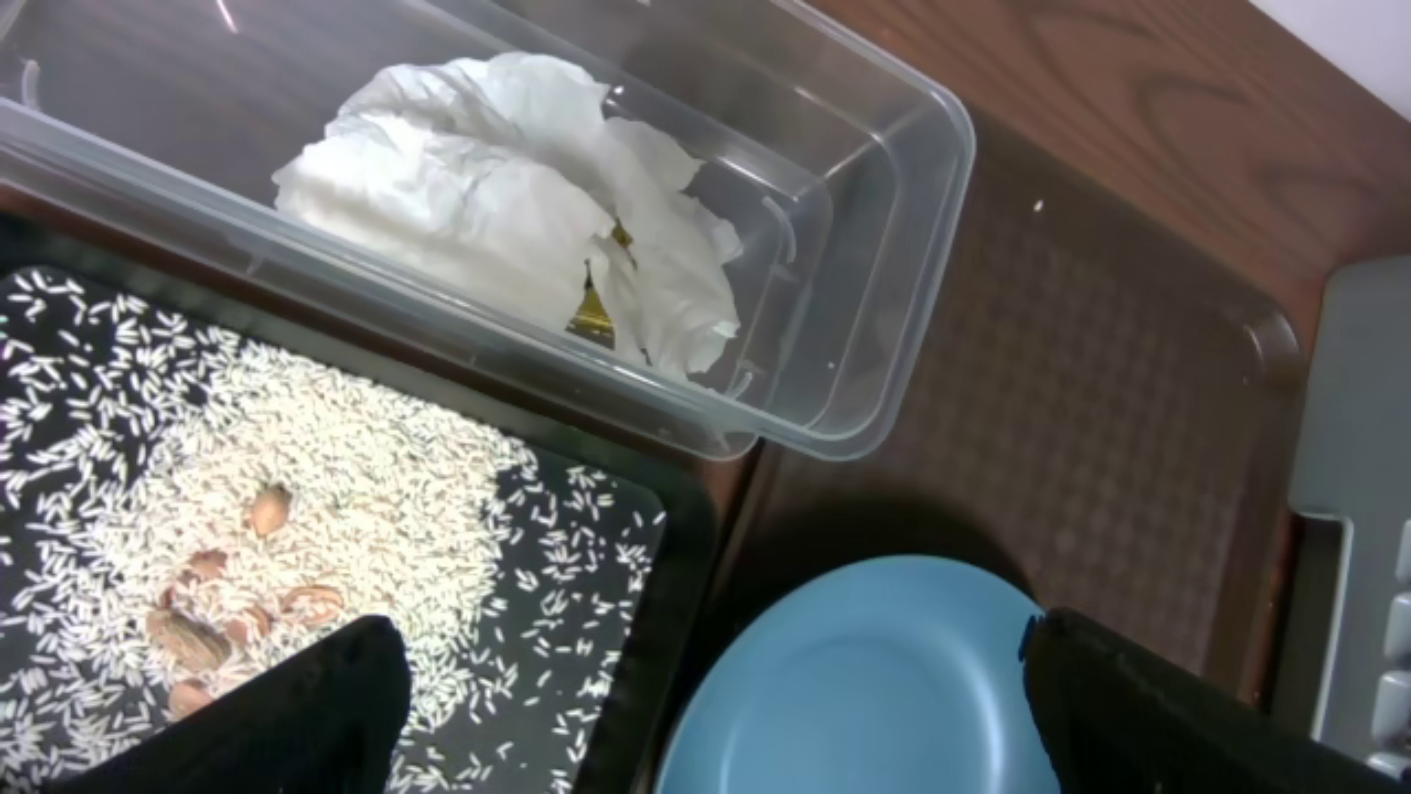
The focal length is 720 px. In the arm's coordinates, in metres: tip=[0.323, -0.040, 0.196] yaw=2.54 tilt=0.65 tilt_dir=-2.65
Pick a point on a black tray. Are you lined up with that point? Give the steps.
Black tray: at (31, 245)
Going straight down, the gripper lands at: (541, 533)
Gap right in the picture ≈ -0.172 m
Gap up in the picture ≈ 0.098 m
Picture right, in the arm's axes = (cos(yaw), sin(yaw)) = (cos(2.54), sin(2.54)) = (-0.824, 0.566)
Picture up, in the arm's axes = (-sin(yaw), cos(yaw)) = (-0.566, -0.824)
Move = gap right * picture right + gap up * picture up = -0.172 * (-0.824, 0.566) + 0.098 * (-0.566, -0.824) = (0.086, -0.178) m
New position = tip + move = (0.323, -0.040) + (0.086, -0.178) = (0.409, -0.218) m
Distance to move = sqrt(0.086^2 + (-0.178)^2) = 0.198 m
Lined up (within 0.02 m)? 0.198 >= 0.02, so no
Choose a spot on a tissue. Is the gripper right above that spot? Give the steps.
Tissue: at (472, 173)
Going straight down, the gripper lands at: (541, 533)
Gap right in the picture ≈ -0.032 m
Gap up in the picture ≈ 0.116 m
Picture right, in the arm's axes = (cos(yaw), sin(yaw)) = (cos(2.54), sin(2.54)) = (-0.824, 0.566)
Picture up, in the arm's axes = (-sin(yaw), cos(yaw)) = (-0.566, -0.824)
Move = gap right * picture right + gap up * picture up = -0.032 * (-0.824, 0.566) + 0.116 * (-0.566, -0.824) = (-0.039, -0.114) m
New position = tip + move = (0.323, -0.040) + (-0.039, -0.114) = (0.284, -0.154) m
Distance to move = sqrt((-0.039)^2 + (-0.114)^2) = 0.120 m
Lined up (within 0.02 m)? 0.120 >= 0.02, so no
